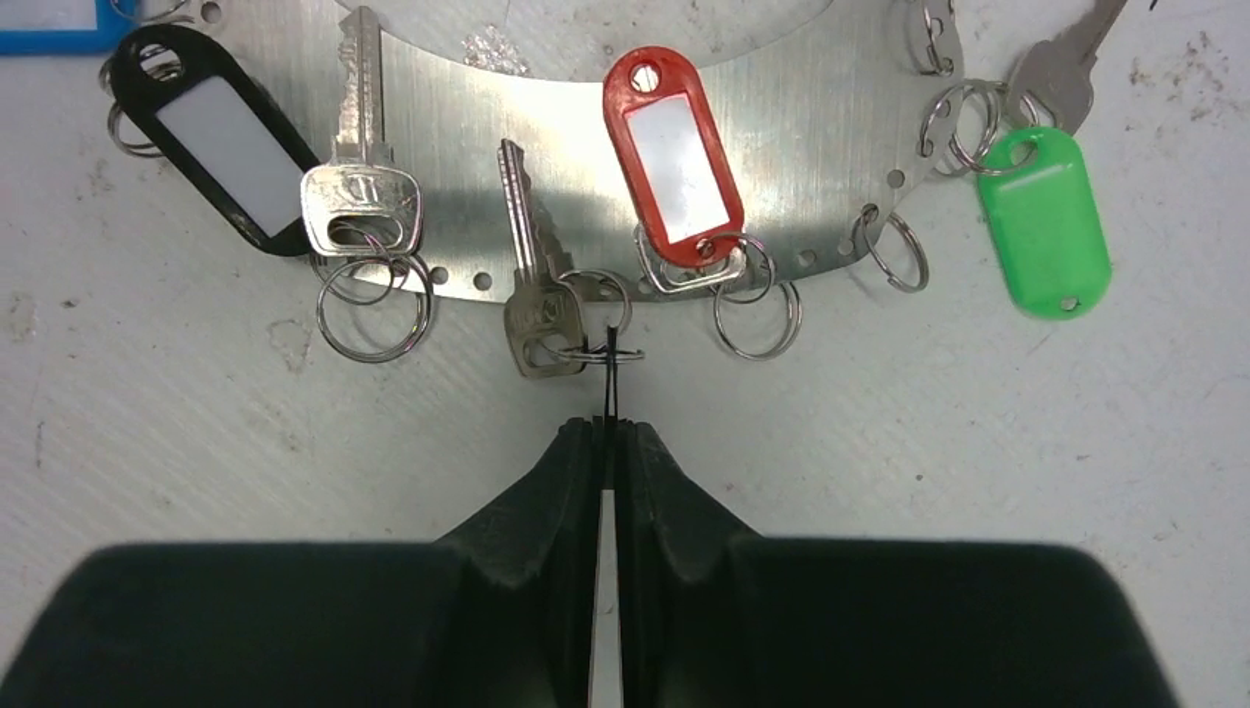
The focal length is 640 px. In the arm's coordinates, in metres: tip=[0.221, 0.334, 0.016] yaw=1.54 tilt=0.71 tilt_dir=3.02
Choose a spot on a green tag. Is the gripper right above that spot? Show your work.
Green tag: at (1045, 219)
Spot straight below the gripper: (604, 417)
Error right in the picture ≈ 0.108 m
Error up in the picture ≈ 0.049 m
Picture right, in the arm's axes = (cos(yaw), sin(yaw)) = (cos(1.54), sin(1.54)) = (0.031, 1.000)
Picture up, in the arm's axes = (-sin(yaw), cos(yaw)) = (-1.000, 0.031)
Move = error right * picture right + error up * picture up = 0.108 * (0.031, 1.000) + 0.049 * (-1.000, 0.031) = (-0.046, 0.110) m
Target = tip + move = (0.221, 0.334) + (-0.046, 0.110) = (0.175, 0.444) m
Length of the move = sqrt((-0.046)^2 + 0.110^2) = 0.119 m
Lined up (within 0.02 m)? 0.119 >= 0.02, so no
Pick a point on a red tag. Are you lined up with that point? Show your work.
Red tag: at (675, 155)
Spot straight below the gripper: (604, 417)
Error right in the picture ≈ 0.015 m
Error up in the picture ≈ 0.062 m
Picture right, in the arm's axes = (cos(yaw), sin(yaw)) = (cos(1.54), sin(1.54)) = (0.031, 1.000)
Picture up, in the arm's axes = (-sin(yaw), cos(yaw)) = (-1.000, 0.031)
Move = error right * picture right + error up * picture up = 0.015 * (0.031, 1.000) + 0.062 * (-1.000, 0.031) = (-0.062, 0.017) m
Target = tip + move = (0.221, 0.334) + (-0.062, 0.017) = (0.159, 0.351) m
Length of the move = sqrt((-0.062)^2 + 0.017^2) = 0.064 m
Lined up (within 0.02 m)? 0.064 >= 0.02, so no
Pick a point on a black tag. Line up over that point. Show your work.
Black tag: at (221, 140)
Spot straight below the gripper: (604, 417)
Error right in the picture ≈ -0.078 m
Error up in the picture ≈ 0.064 m
Picture right, in the arm's axes = (cos(yaw), sin(yaw)) = (cos(1.54), sin(1.54)) = (0.031, 1.000)
Picture up, in the arm's axes = (-sin(yaw), cos(yaw)) = (-1.000, 0.031)
Move = error right * picture right + error up * picture up = -0.078 * (0.031, 1.000) + 0.064 * (-1.000, 0.031) = (-0.066, -0.076) m
Target = tip + move = (0.221, 0.334) + (-0.066, -0.076) = (0.155, 0.258) m
Length of the move = sqrt((-0.066)^2 + (-0.076)^2) = 0.101 m
Lined up to begin with (within 0.02 m)? 0.101 >= 0.02, so no
